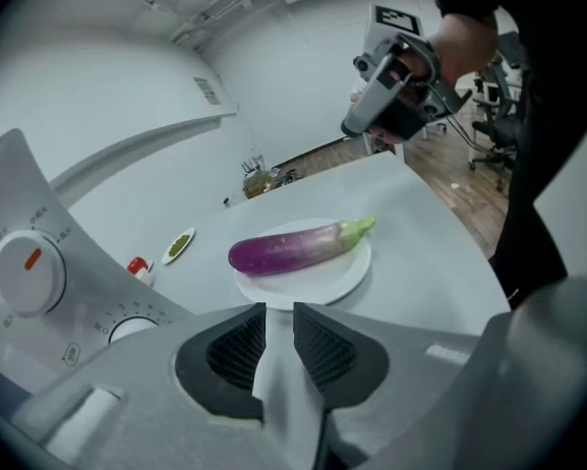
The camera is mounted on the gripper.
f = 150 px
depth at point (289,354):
12.5 cm
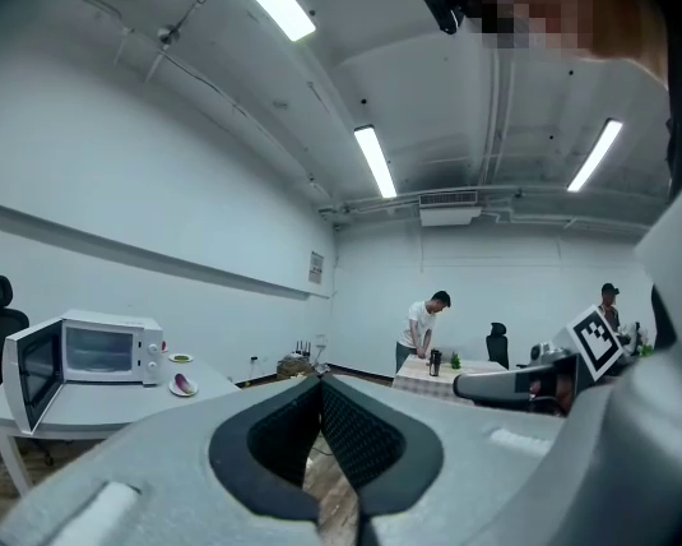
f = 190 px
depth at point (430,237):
342.9 cm
